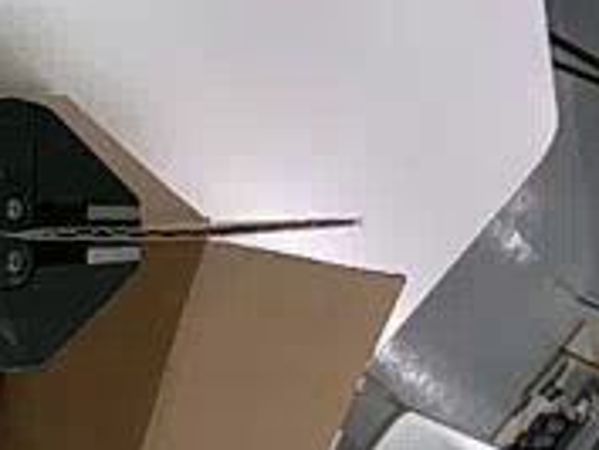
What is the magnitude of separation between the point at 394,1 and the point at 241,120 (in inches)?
4.45

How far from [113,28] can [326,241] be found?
225 mm

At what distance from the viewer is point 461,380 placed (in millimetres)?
3437

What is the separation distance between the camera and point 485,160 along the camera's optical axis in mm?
586

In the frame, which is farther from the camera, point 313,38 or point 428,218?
point 428,218

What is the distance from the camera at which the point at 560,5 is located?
2.210 m

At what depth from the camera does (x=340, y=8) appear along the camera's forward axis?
401mm

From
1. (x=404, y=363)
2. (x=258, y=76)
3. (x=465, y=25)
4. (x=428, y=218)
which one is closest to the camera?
(x=258, y=76)

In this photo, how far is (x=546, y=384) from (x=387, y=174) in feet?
14.181

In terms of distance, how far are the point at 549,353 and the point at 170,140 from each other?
13.824ft

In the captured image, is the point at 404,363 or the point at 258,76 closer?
the point at 258,76

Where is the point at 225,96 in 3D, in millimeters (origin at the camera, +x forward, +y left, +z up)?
(388, 36, 66)

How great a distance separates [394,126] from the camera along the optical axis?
0.488m

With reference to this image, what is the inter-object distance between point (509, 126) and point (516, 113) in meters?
0.013

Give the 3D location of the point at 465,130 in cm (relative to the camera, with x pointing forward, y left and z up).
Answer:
(54.5, -12.6, 7.2)

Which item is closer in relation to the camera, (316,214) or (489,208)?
(316,214)

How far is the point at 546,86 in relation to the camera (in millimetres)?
577

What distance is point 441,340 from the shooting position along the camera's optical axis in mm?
3042

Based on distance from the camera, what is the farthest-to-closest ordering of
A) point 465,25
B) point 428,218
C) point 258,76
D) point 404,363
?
point 404,363 > point 428,218 > point 465,25 > point 258,76

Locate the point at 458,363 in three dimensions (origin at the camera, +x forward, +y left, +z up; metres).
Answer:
(3.316, -0.736, -0.643)

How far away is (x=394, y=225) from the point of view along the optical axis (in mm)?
550

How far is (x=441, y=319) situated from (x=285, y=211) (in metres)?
2.572

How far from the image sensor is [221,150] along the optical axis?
405 mm
